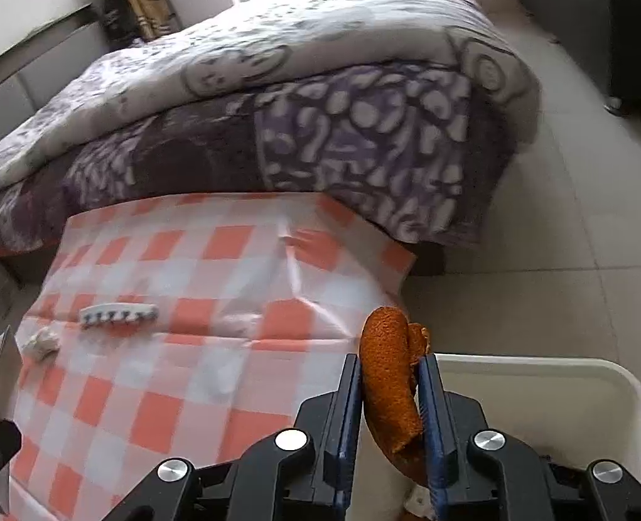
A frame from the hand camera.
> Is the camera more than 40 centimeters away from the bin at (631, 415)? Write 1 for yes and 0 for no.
0
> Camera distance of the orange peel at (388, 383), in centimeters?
About 10.1 centimeters from the camera.
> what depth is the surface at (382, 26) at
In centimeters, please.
Close to 45.6 centimeters.
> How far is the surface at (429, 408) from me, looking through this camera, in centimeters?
It's about 8.5 centimeters away.
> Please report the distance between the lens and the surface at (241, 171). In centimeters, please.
I'd estimate 54.2 centimeters.
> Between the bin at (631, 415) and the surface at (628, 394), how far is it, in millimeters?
Approximately 16 millimeters.
